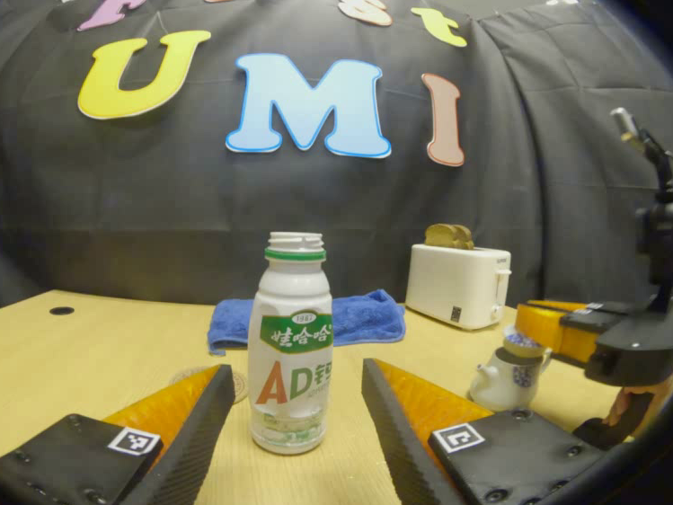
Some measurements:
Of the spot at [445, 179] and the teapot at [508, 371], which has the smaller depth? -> the teapot at [508, 371]
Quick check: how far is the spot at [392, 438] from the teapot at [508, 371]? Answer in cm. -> ~21.8 cm
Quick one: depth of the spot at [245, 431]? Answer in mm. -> ~219 mm
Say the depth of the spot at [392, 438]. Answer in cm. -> ~8.6 cm
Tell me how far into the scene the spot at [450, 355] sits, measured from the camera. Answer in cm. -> ~42.1 cm
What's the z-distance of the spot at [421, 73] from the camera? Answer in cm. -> ~69.0 cm
